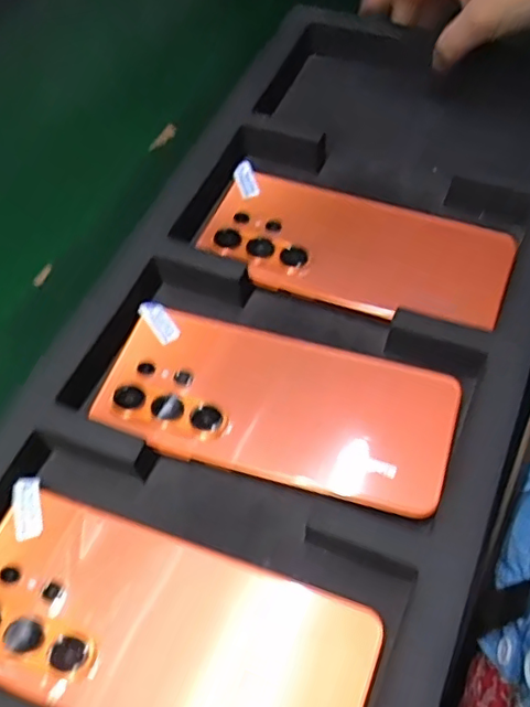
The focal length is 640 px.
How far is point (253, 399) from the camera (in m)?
0.306
